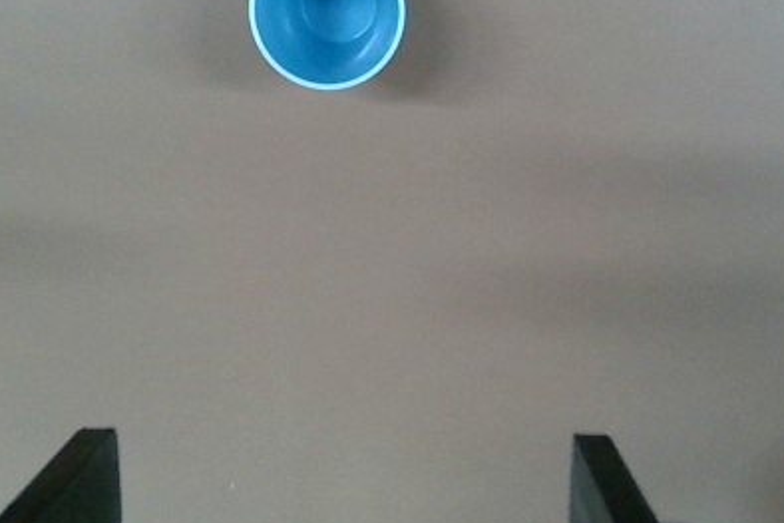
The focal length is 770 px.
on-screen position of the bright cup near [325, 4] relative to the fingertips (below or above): above
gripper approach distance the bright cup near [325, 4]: 343 mm
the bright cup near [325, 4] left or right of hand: left
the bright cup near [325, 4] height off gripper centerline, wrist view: up: 127 mm
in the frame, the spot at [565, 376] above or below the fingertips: above
